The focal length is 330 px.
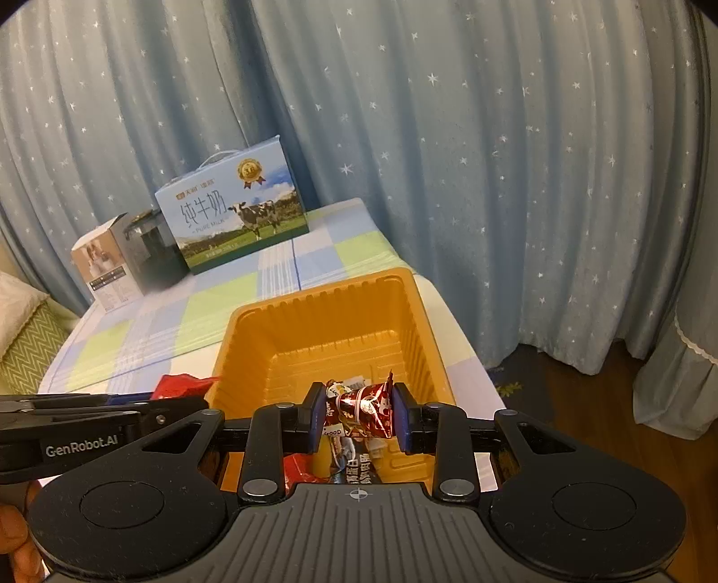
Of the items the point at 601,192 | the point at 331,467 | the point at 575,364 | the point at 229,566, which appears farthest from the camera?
the point at 575,364

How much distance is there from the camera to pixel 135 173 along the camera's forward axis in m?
0.81

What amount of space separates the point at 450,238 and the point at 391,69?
47.0cm

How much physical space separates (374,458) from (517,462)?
214 mm

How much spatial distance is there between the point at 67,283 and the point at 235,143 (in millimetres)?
1207

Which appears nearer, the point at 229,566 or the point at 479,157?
the point at 229,566

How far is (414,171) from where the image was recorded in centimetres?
78.5

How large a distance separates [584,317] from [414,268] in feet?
2.01

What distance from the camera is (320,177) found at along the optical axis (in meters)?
0.79

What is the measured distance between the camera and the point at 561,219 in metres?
0.84

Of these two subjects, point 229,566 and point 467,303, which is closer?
point 229,566

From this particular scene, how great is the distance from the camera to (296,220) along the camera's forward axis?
66.8 cm

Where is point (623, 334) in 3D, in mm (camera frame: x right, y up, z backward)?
(1060, -96, -1037)

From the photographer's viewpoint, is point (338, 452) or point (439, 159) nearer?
point (338, 452)

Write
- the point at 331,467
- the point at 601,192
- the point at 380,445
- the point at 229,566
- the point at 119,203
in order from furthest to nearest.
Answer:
the point at 119,203 → the point at 601,192 → the point at 380,445 → the point at 331,467 → the point at 229,566

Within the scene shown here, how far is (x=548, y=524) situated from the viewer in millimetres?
43

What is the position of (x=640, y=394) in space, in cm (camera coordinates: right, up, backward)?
(101.4, -30.2, -86.4)

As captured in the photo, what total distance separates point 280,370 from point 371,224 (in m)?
0.37

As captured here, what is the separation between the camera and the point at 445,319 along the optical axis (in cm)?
38.7

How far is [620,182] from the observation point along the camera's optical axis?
2.099 ft

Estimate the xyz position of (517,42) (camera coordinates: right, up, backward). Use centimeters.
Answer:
(38.4, 64.2, -54.8)

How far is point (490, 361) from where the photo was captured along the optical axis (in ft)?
3.75

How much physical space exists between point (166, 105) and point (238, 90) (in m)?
0.28
